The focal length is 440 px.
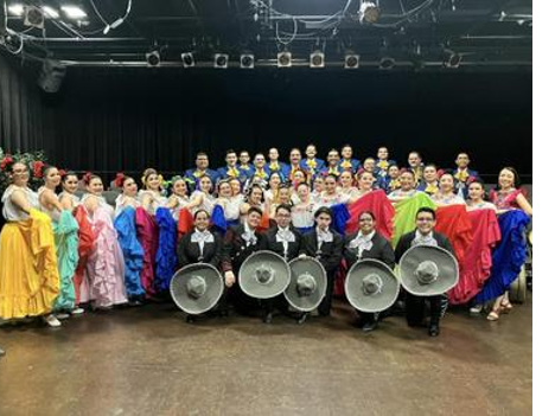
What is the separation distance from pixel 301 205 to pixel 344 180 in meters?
0.78

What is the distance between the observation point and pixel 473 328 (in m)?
3.91

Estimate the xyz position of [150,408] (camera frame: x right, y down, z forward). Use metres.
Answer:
(-0.69, 1.08, 2.35)

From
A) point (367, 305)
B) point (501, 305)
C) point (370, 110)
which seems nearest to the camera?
point (367, 305)

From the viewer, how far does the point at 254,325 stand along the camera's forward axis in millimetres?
3905

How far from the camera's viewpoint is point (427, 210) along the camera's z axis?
382 cm

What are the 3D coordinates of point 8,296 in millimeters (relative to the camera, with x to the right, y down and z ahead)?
(-2177, 721, 3483)

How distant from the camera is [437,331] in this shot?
371cm

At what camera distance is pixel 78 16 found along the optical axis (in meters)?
8.02

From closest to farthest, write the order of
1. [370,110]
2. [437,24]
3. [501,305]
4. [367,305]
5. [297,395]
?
[297,395]
[367,305]
[501,305]
[437,24]
[370,110]

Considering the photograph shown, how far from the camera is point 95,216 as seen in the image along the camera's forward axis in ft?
14.0

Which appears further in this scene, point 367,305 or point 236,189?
point 236,189

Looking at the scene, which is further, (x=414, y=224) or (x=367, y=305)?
(x=414, y=224)

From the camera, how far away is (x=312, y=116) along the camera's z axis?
10.8m

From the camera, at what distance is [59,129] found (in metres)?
10.5

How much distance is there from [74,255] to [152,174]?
1.25 m

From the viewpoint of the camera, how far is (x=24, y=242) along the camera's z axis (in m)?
3.51

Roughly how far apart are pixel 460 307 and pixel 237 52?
267 inches

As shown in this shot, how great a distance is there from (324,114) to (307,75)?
101 cm

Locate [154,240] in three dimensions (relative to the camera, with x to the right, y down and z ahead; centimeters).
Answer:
(-128, 34, 457)

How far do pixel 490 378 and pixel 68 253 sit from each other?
3420mm

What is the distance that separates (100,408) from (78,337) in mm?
1317

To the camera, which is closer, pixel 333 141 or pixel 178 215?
pixel 178 215
